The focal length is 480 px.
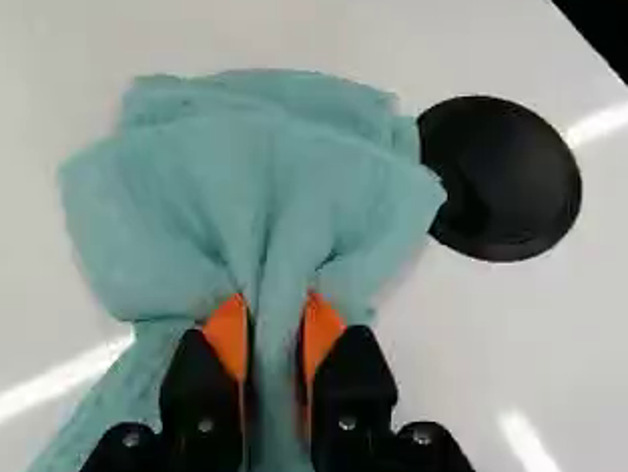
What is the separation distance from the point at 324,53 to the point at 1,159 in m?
0.179

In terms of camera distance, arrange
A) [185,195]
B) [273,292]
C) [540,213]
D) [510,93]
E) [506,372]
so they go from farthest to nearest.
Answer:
[510,93] → [540,213] → [506,372] → [185,195] → [273,292]

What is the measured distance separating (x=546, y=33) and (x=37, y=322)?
1.002 feet

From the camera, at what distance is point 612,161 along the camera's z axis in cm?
25.6

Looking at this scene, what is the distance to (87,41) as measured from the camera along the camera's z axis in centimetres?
25.6

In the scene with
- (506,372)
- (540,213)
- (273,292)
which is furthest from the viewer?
(540,213)

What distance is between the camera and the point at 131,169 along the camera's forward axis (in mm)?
205

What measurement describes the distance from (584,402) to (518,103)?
0.149 meters

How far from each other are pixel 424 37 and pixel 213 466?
24.6 cm

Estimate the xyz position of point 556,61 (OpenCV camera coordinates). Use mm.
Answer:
(132, -96, 274)

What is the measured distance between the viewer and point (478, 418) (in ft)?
0.691

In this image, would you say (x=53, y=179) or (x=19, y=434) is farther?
(x=53, y=179)

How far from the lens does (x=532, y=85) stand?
0.268 m

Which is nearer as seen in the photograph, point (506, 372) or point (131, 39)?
point (506, 372)

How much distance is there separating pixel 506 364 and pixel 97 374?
179 millimetres

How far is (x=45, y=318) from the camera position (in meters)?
0.207

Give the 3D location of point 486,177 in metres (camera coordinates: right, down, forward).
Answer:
(0.084, -0.029, 0.245)

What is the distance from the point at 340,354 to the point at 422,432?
0.031 metres

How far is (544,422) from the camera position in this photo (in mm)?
213

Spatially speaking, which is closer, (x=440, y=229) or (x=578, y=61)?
(x=440, y=229)

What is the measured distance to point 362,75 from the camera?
26.2 centimetres

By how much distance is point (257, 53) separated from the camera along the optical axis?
0.262 meters

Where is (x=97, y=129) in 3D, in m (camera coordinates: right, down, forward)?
(-0.113, -0.055, 0.239)
